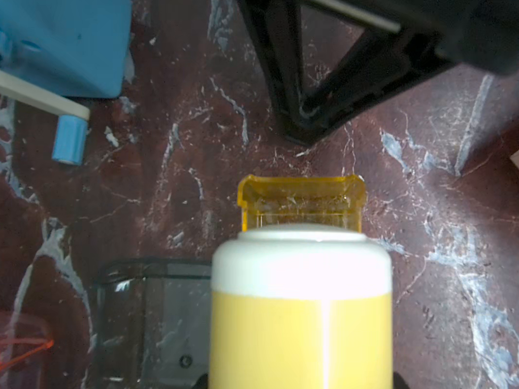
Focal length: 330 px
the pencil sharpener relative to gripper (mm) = right: 0 / up: 31 / back: 16
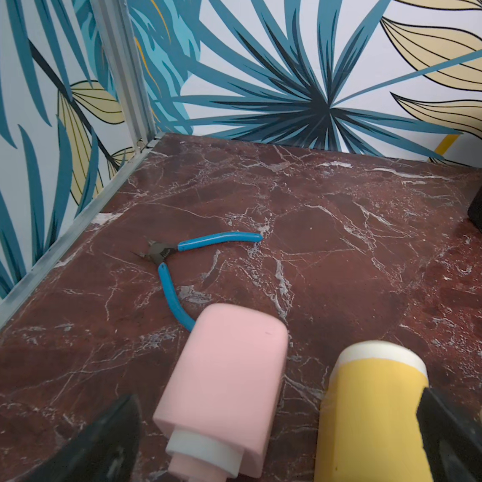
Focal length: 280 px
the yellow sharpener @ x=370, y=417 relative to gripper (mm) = right: 40 / down: 36 / forward: 18
